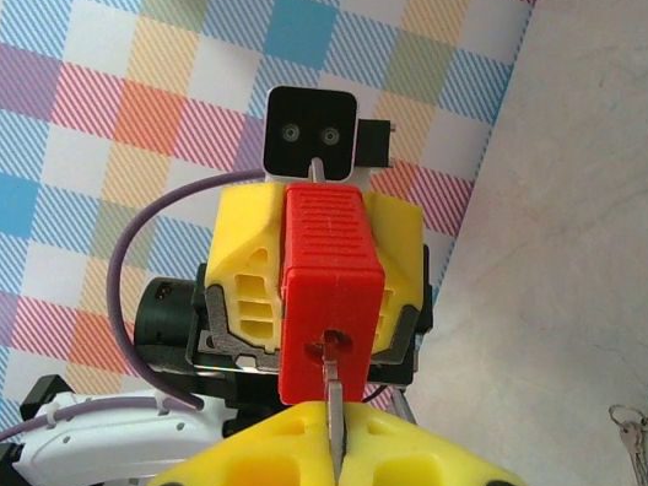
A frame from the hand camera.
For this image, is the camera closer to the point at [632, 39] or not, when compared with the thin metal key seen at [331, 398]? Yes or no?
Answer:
No
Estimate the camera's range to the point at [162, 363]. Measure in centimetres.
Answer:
26.9 centimetres
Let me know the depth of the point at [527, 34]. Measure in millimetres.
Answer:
634 millimetres
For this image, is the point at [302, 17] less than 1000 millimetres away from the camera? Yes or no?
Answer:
Yes
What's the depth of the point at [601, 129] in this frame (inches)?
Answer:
16.6 inches
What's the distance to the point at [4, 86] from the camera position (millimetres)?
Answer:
668 millimetres
